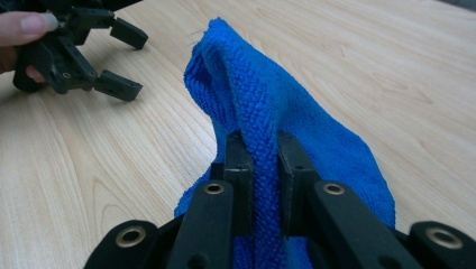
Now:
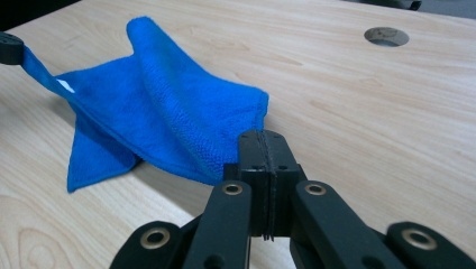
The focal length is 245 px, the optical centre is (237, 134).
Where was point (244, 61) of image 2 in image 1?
[428, 121]
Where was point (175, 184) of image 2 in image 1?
out of view
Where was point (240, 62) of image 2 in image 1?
[423, 122]
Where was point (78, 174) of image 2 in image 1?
hidden
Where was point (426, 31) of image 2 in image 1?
out of view
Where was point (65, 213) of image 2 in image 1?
out of view
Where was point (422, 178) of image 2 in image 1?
out of view
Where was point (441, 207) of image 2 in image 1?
out of view
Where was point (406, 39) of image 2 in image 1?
out of view
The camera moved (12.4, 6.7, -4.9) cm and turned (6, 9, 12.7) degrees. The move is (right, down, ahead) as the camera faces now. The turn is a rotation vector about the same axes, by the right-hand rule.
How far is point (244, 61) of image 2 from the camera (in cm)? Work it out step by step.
In image 1: (428, 121)
Lens distortion: small
Without the rotation = (428, 121) rotated by (-6, -9, -12.7) degrees = (368, 113)
Disparity in x = 368 - 244 = 124 px
Pixels from centre = 368 - 237 = 131 px
Depth = (focal length * move right - pixels from centre * move ahead) / disparity = (245 * 12.4 - 131 * (-4.9)) / 124 = (3038 - (-641.9)) / 124 = 3679.9 / 124 = 29.7 cm
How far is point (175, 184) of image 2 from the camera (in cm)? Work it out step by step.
In image 1: out of view, so can't triangulate
Depth by eye: about 18.9 cm
